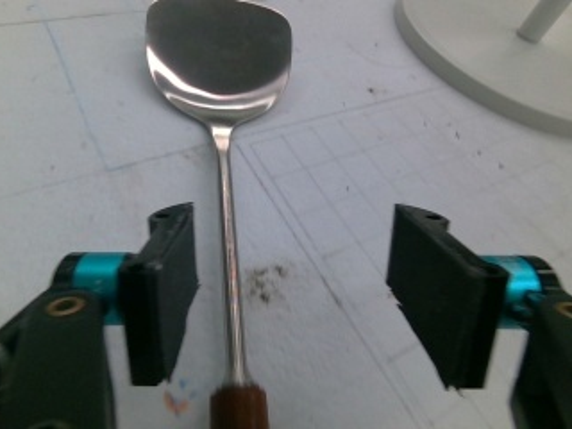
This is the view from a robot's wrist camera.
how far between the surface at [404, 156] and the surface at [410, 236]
13.7 cm
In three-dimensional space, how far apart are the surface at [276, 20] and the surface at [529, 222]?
18.1 cm
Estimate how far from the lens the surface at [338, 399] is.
14.0 cm
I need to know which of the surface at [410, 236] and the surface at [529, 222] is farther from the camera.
the surface at [529, 222]
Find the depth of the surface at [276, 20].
23.0 cm
